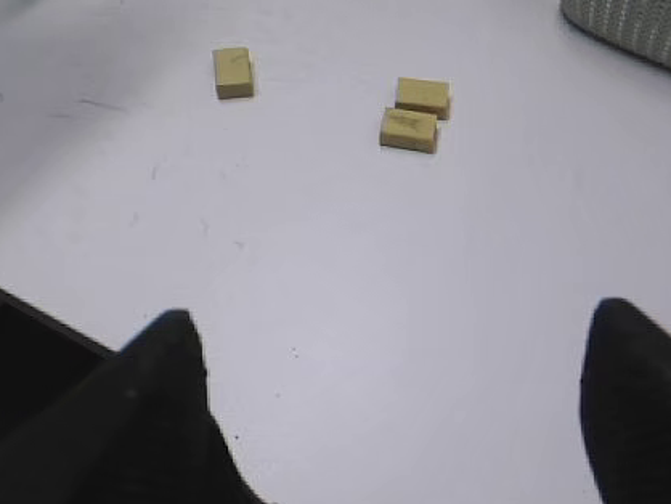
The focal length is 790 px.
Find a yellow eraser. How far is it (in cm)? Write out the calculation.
Position in the image: (411, 130)
Edge pixels: (383, 126), (437, 135)
Span in the image = √((437 - 383)² + (135 - 126)²) = 55 px
True span ≈ 3.1 cm
Depth = focal length · true span / span in the image = 790 · 3.1 / 55 = 44.5 cm
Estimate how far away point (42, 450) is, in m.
0.080
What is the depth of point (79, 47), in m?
0.491
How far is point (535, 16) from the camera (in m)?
0.527
